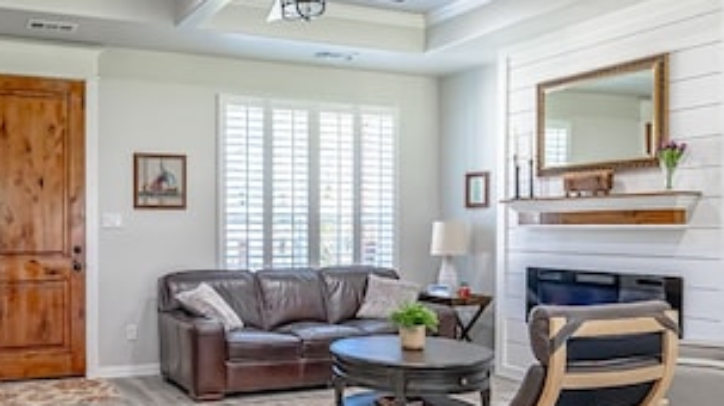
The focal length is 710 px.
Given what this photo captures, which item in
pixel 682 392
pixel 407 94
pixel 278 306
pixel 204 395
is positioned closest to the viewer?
pixel 682 392

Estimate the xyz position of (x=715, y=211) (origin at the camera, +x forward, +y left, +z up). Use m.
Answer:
(4.96, -2.11, -0.06)

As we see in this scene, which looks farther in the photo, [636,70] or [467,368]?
[636,70]

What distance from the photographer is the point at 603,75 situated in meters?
5.62

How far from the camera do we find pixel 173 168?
601cm

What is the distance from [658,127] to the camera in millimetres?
5256

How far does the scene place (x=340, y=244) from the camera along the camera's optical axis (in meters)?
6.85

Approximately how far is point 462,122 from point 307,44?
2.02m

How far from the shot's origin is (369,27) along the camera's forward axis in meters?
6.22

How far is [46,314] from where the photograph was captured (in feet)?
17.6

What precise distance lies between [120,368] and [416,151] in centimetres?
360

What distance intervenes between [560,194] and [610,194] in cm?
53

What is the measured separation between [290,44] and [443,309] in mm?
2490

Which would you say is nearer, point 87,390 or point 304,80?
point 87,390

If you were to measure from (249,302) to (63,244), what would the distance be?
63.5 inches

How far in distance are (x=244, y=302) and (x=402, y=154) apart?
7.81ft

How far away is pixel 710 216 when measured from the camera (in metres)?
4.98

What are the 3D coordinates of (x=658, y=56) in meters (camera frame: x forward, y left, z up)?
(5.27, -1.89, 0.96)

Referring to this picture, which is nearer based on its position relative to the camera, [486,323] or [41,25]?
[41,25]

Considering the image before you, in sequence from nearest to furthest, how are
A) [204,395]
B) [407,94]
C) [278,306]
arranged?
[204,395] → [278,306] → [407,94]

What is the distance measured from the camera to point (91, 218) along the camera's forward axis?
5.57 m

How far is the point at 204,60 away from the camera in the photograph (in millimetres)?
6200

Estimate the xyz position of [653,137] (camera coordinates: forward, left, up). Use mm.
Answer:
(5277, -1870, 426)
